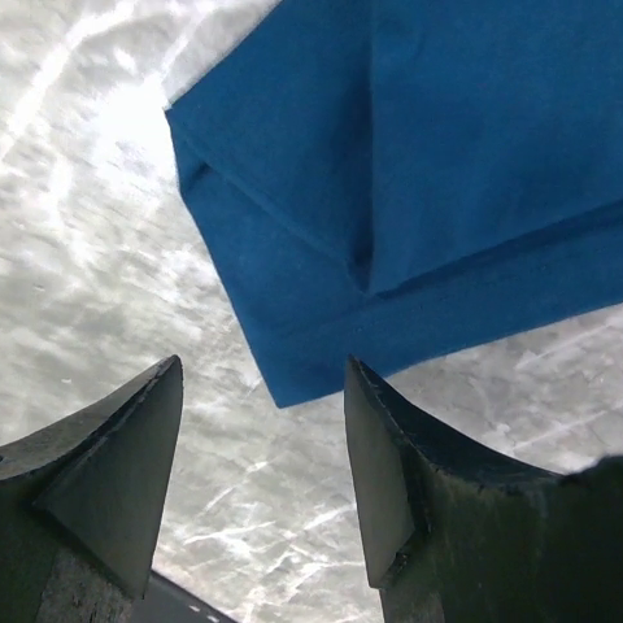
<question>The blue cloth at <419, 181>: how far in front of the fingers, along the direction the hand points?</question>
<answer>4.1cm</answer>
<question>To get my fingers lined up with the blue cloth at <419, 181>, which way and how far do I move sideways?</question>
<answer>right: 4.5cm</answer>
